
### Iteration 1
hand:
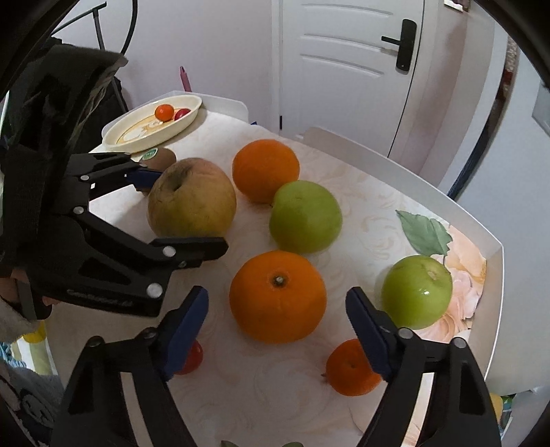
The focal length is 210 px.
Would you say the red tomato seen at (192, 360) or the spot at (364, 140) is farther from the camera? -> the spot at (364, 140)
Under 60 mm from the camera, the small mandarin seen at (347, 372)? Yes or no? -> no

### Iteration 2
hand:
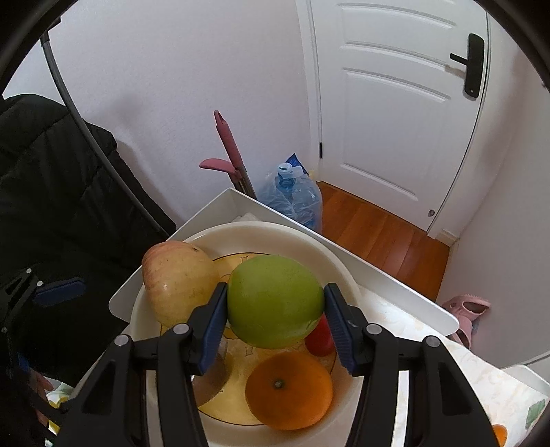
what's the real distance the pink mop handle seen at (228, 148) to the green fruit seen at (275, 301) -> 307 mm
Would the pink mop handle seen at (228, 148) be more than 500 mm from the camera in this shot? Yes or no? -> no
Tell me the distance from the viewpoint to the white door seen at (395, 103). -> 654 mm
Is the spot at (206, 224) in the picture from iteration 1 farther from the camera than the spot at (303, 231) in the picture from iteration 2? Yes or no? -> no

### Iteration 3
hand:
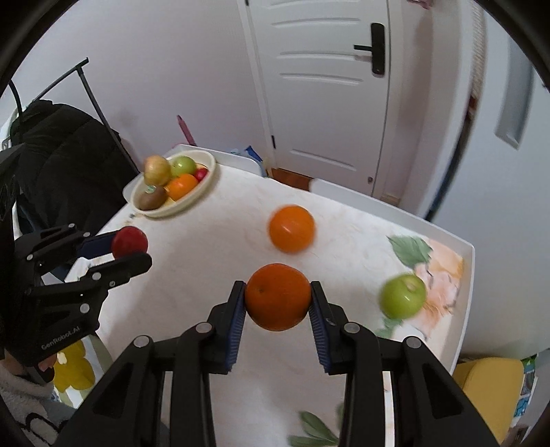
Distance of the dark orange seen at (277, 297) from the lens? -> 93 mm
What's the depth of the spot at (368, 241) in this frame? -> 263 mm
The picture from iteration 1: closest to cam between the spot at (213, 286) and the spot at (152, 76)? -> the spot at (213, 286)
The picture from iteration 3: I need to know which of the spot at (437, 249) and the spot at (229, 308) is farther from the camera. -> the spot at (437, 249)
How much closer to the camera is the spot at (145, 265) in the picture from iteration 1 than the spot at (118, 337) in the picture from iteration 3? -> 134 mm
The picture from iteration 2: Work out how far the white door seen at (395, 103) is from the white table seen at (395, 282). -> 882 mm
